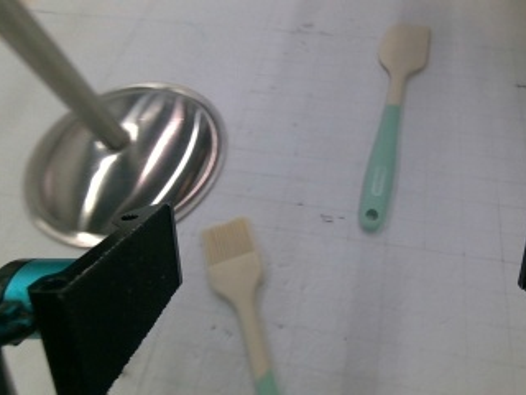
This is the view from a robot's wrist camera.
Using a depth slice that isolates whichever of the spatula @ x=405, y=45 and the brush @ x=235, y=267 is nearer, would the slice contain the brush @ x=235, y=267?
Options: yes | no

yes

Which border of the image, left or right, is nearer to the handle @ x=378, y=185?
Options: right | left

right

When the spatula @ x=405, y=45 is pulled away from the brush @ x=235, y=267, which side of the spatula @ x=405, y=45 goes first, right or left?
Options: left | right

right

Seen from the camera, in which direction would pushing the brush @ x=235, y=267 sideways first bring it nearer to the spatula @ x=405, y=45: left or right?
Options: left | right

right

